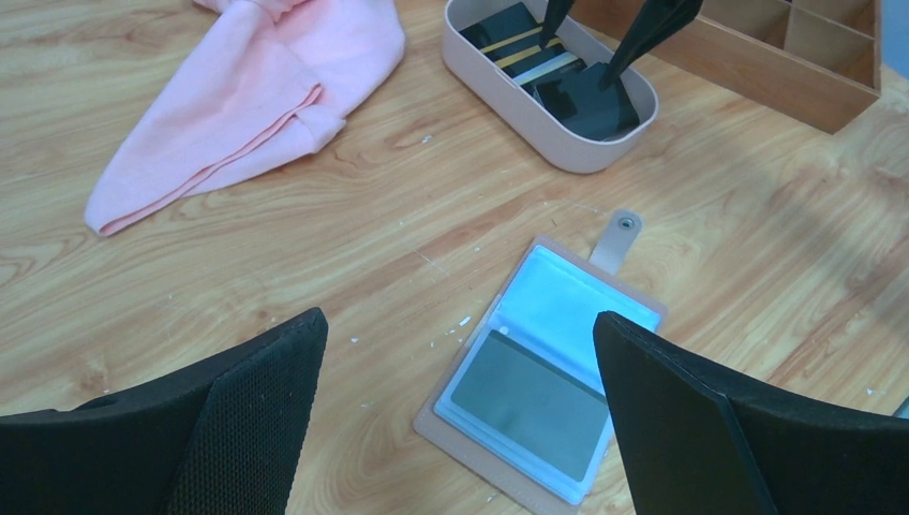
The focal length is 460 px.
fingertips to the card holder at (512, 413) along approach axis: 23 mm
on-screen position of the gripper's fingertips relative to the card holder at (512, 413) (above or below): above
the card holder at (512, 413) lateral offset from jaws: right by 29 mm
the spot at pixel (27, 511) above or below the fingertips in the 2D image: below
